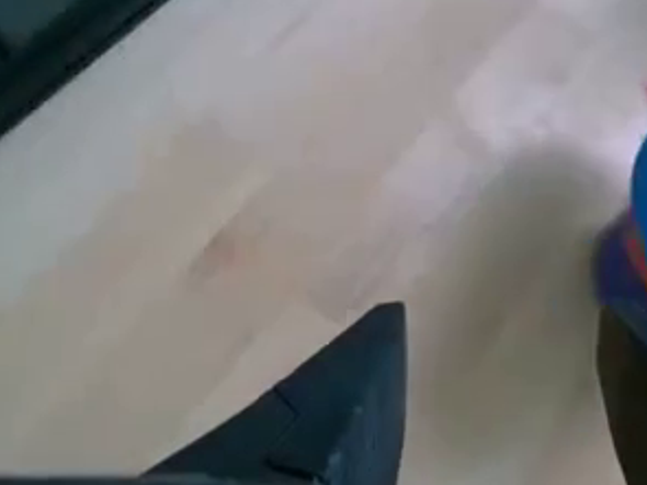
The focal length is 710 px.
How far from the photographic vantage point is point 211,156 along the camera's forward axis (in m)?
0.372

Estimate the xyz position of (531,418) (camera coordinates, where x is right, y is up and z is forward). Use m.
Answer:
(0.099, -0.084, 0.329)

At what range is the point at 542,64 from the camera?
40.8 cm

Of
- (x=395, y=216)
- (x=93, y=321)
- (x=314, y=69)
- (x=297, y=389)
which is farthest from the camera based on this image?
(x=314, y=69)

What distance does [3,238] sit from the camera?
350mm

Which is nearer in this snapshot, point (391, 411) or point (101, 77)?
point (391, 411)

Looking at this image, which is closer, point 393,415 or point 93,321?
point 393,415

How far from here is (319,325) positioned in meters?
0.342

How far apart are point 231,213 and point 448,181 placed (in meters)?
0.113

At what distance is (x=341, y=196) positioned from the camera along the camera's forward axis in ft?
1.208

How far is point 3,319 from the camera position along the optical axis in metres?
0.336

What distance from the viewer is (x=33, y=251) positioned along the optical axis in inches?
13.71

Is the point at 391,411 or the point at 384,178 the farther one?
the point at 384,178

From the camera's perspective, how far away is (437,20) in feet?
1.360

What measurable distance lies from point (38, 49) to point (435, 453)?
0.272 metres

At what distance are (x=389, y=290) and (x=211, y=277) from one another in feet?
0.277

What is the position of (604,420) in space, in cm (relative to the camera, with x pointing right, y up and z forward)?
(13.6, -8.7, 33.0)

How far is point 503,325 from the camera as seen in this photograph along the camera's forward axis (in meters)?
0.346

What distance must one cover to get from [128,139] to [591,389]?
0.261m

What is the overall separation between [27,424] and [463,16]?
1.020 feet

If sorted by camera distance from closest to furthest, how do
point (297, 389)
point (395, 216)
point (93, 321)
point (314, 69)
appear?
1. point (297, 389)
2. point (93, 321)
3. point (395, 216)
4. point (314, 69)

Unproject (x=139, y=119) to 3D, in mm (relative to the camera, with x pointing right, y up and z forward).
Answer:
(-91, 63, 377)

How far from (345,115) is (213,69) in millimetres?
74
